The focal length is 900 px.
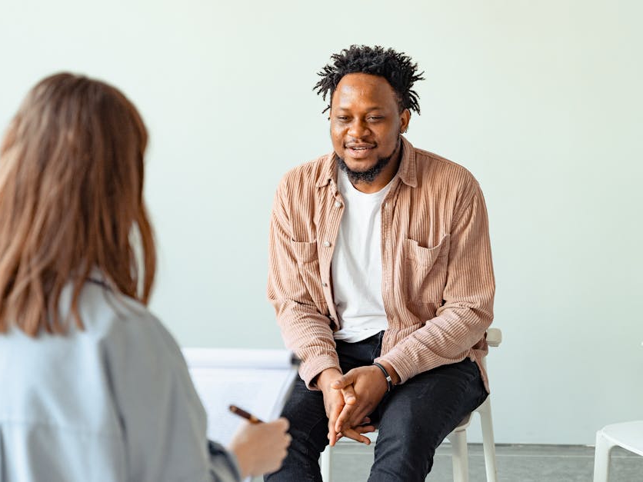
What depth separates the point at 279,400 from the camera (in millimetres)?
1395

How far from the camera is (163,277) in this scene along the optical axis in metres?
3.10

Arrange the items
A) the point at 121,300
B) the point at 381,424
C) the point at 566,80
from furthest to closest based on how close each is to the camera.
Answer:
the point at 566,80, the point at 381,424, the point at 121,300

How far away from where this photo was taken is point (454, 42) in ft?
9.52

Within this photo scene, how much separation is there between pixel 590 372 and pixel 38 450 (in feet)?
7.65

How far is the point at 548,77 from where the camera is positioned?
2.89 meters

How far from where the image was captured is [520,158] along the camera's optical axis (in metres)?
2.93

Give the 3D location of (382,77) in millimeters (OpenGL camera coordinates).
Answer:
(153, 408, -2239)

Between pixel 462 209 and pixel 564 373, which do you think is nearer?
pixel 462 209

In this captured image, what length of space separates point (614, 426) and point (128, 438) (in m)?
1.45

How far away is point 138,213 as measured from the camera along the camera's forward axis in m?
1.18

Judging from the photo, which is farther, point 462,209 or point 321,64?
point 321,64

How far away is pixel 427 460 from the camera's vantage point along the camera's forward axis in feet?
6.43

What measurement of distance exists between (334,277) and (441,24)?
106 cm

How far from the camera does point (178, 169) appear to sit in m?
3.09

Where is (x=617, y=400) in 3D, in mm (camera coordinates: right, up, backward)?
(1009, -544, -3028)

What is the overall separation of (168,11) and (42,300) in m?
2.12

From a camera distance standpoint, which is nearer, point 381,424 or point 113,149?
point 113,149

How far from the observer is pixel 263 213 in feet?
10.1

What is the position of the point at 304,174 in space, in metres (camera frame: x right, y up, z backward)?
(-0.04, 0.17, -2.34)

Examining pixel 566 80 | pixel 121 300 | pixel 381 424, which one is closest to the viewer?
pixel 121 300

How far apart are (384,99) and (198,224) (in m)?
1.11

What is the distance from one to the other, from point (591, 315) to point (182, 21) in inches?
66.2
